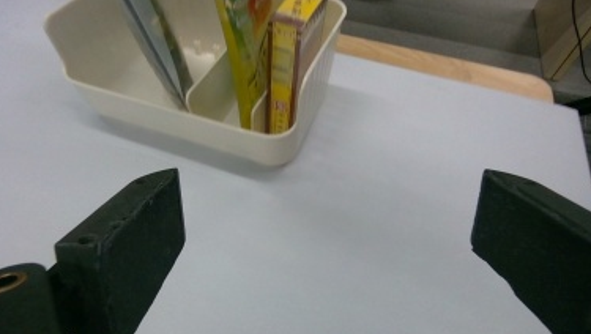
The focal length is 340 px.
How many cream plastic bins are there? One
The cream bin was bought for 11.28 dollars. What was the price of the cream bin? 11.28 dollars
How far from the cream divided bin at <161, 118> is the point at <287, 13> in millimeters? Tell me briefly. Roughly 140 millimetres.
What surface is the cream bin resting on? A white tabletop
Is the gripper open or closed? Open
